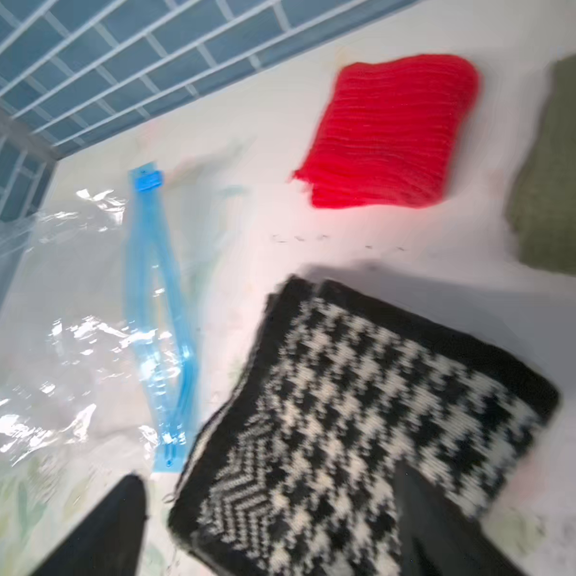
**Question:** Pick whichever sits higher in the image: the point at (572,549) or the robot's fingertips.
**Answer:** The robot's fingertips

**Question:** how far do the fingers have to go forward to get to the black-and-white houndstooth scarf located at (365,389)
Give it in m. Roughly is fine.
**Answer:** 0.10 m

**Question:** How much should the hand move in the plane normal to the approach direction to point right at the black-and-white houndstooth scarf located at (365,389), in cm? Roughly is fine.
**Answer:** Right 6 cm, down 5 cm

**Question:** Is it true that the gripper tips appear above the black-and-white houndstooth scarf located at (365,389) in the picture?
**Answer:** No

